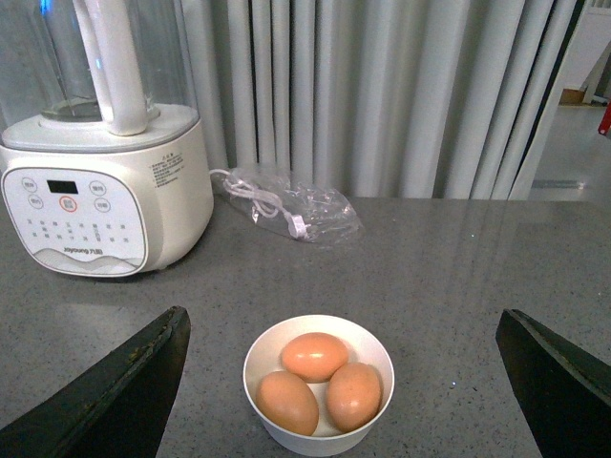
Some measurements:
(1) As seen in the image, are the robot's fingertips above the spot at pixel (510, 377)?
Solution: Yes.
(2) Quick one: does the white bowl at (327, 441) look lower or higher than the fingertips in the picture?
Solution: Lower.
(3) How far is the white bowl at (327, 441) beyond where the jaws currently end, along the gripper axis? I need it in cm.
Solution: 7.5 cm.
